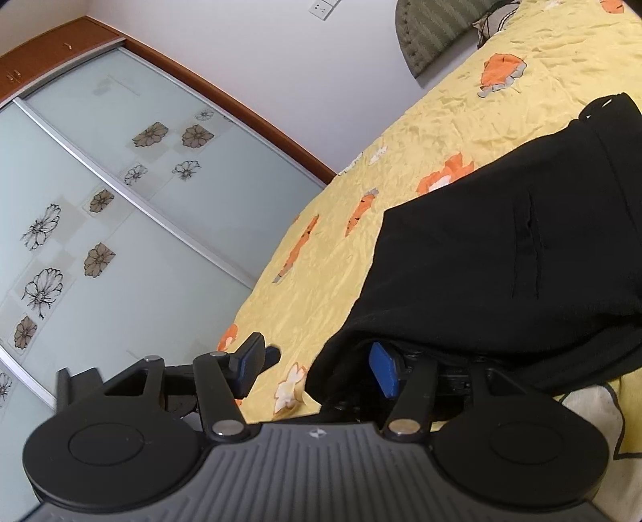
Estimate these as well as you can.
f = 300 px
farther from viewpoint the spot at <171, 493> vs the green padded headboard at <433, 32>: green padded headboard at <433, 32>
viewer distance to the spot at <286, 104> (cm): 138.6
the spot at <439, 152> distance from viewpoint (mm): 393
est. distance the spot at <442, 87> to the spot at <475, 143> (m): 0.380
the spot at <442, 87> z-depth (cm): 56.6
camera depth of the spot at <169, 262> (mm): 975
